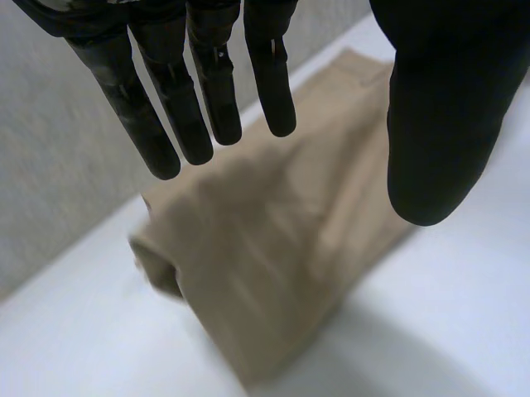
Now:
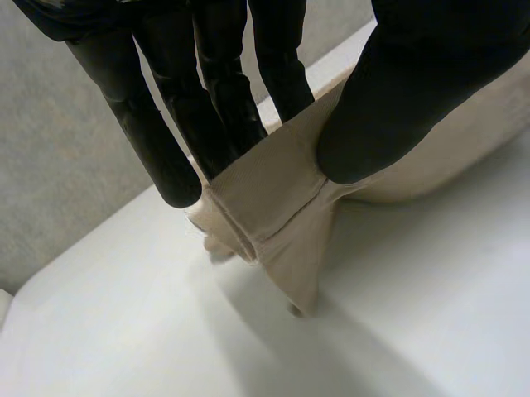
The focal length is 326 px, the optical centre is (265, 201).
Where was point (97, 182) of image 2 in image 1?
[59, 211]
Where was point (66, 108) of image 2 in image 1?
[24, 137]
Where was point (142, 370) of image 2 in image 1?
out of view
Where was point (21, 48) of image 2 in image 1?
out of view
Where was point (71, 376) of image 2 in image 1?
out of view
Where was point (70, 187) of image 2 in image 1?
[30, 217]
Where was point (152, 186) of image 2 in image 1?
[118, 212]
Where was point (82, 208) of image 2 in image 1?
[43, 239]
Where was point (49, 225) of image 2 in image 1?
[7, 258]
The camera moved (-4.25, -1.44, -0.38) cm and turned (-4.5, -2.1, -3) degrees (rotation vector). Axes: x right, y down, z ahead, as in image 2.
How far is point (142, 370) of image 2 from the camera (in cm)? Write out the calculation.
Match in image 1: out of view, so can't triangulate
Depth ≈ 31.7 cm
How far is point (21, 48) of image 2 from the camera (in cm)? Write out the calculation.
Match in image 1: out of view, so can't triangulate
Depth ≈ 53.6 cm
